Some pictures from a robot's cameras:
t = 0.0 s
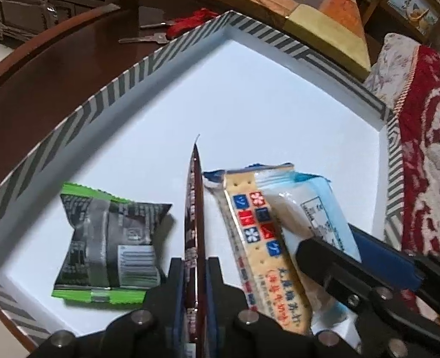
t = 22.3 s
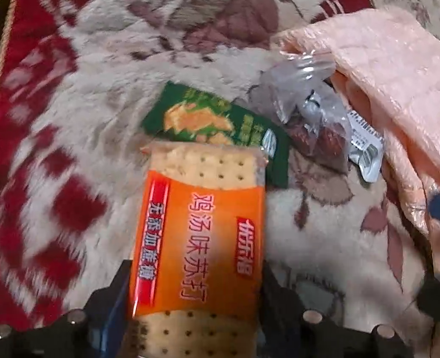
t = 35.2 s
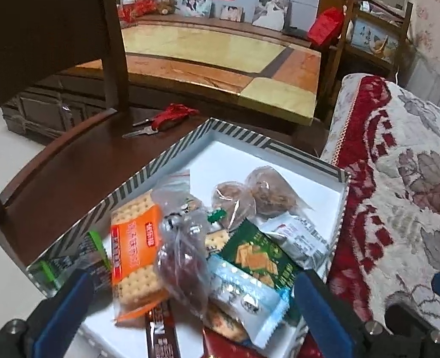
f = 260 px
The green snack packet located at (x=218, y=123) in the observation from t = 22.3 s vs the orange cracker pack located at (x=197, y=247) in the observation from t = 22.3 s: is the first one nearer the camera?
no
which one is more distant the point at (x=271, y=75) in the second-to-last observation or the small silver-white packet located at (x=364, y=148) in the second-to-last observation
small silver-white packet located at (x=364, y=148) in the second-to-last observation
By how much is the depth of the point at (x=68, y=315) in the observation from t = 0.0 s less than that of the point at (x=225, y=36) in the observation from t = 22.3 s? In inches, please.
5.8
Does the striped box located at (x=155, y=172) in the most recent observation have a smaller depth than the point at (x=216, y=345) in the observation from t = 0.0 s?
no
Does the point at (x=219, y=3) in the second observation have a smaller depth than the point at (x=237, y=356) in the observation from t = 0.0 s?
no
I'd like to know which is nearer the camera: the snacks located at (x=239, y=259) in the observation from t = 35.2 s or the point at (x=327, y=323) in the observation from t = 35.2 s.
point at (x=327, y=323) in the observation from t = 35.2 s
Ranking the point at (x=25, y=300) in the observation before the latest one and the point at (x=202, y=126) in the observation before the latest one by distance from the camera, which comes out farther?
point at (x=202, y=126) in the observation before the latest one
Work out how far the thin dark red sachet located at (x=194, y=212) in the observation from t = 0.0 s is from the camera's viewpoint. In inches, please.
5.2
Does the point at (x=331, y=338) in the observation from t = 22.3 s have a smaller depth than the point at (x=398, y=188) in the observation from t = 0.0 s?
yes
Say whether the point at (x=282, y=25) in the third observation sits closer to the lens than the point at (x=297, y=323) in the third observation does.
no
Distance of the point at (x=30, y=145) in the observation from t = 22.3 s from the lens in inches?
5.2
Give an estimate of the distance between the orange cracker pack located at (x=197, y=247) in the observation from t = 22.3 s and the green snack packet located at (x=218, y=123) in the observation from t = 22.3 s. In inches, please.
3.3
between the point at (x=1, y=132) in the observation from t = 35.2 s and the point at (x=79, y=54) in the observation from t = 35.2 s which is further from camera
point at (x=1, y=132) in the observation from t = 35.2 s
